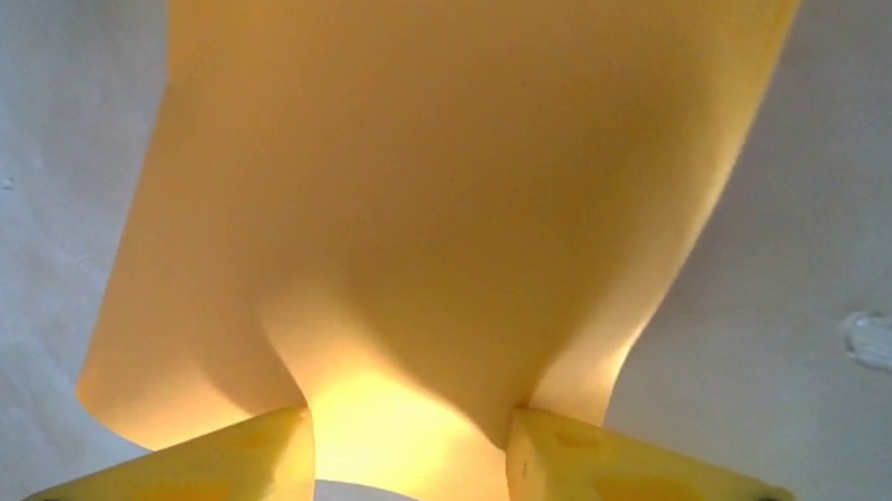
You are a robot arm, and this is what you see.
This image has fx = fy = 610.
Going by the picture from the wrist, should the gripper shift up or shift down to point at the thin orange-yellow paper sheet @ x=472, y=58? up
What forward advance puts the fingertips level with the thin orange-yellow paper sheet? around 1.6 cm
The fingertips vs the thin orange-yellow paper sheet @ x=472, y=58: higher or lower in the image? lower
